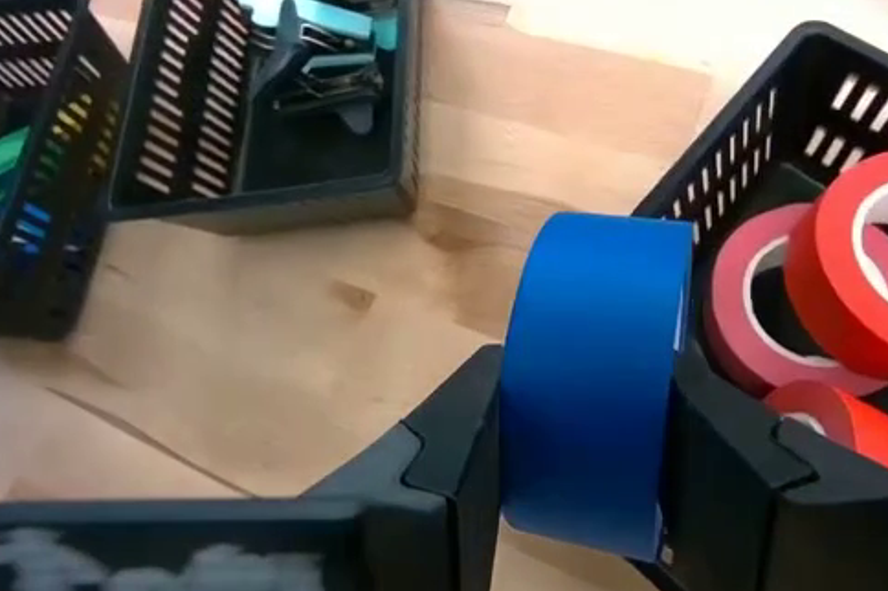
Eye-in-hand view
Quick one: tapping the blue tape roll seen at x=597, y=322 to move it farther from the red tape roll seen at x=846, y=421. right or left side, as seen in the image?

Right

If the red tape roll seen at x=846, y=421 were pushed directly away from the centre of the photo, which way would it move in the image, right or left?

Right

